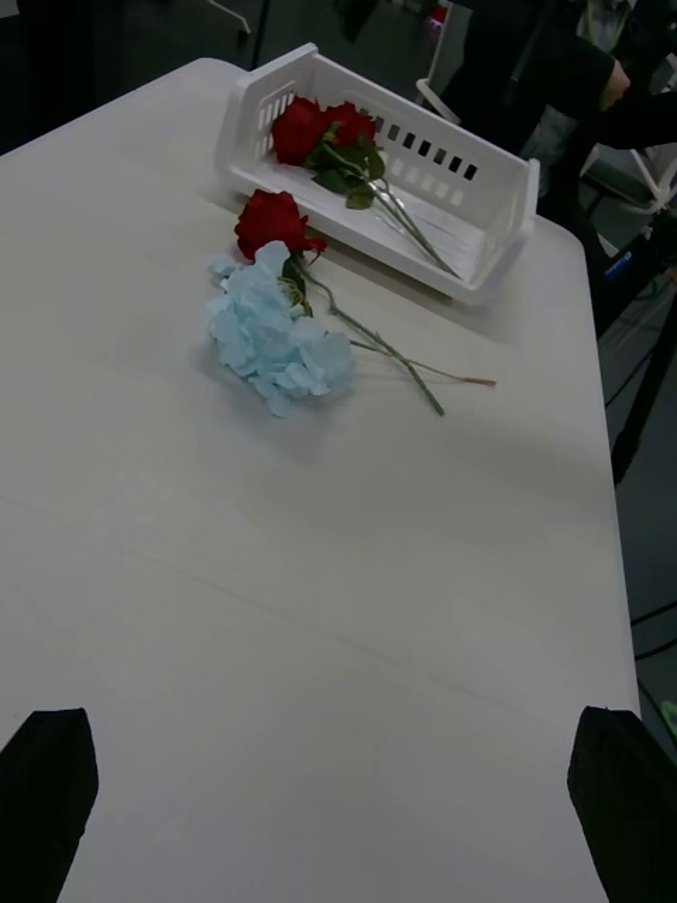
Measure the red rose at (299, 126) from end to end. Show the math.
Actual size ≈ 8.4 cm
Edges: (277, 157), (317, 104)
Size in the image = √((317 − 277)² + (157 − 104)²) = 66 px
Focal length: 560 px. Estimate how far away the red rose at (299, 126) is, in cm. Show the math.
Depth = focal length × actual size / size in the image = 560 × 8.4 / 66 = 71.3 cm
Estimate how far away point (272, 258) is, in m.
0.50
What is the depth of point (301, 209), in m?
0.64
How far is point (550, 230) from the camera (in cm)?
93.6
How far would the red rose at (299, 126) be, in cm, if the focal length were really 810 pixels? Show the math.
Depth = focal length × actual size / size in the image = 810 × 8.4 / 66 = 103.1 cm
